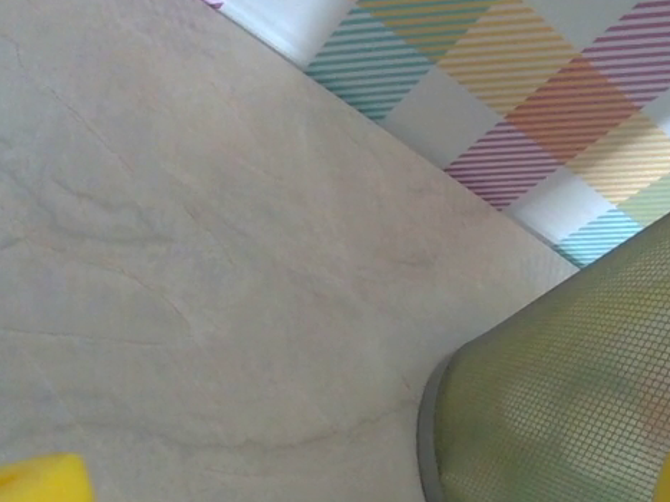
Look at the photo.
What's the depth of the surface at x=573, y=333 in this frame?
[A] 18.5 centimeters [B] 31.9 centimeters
B
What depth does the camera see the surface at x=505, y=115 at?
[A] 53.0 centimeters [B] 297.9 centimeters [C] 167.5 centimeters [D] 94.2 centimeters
A
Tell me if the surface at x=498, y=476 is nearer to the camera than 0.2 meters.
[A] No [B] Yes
A
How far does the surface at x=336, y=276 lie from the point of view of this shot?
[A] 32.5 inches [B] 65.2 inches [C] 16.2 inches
C
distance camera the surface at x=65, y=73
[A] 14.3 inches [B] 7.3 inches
A
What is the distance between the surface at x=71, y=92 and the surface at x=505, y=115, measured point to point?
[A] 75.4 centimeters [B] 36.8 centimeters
B
